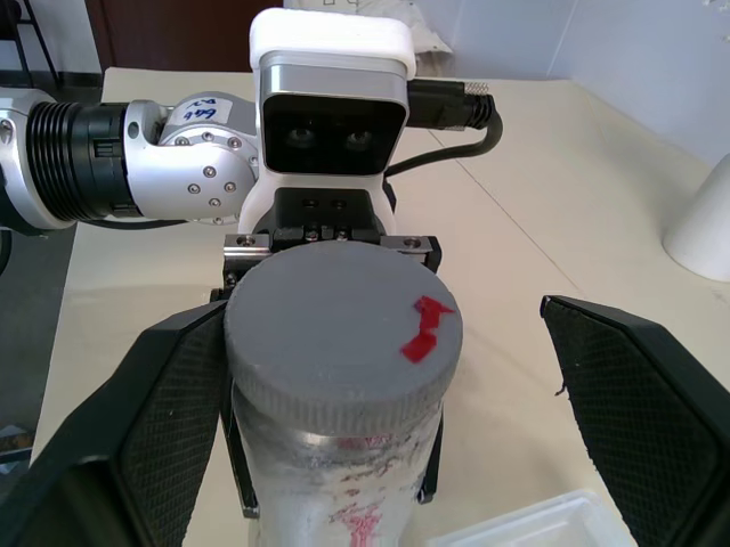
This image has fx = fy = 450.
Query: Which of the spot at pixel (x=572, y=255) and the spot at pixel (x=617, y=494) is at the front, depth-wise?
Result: It's the spot at pixel (x=617, y=494).
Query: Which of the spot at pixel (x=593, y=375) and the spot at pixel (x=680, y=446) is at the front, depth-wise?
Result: It's the spot at pixel (x=680, y=446).
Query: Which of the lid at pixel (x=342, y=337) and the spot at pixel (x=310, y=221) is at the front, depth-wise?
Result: It's the lid at pixel (x=342, y=337).
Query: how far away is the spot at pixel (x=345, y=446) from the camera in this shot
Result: I'd say 7.6 centimeters.
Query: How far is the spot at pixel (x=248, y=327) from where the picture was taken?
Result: It's about 7.9 centimeters away.
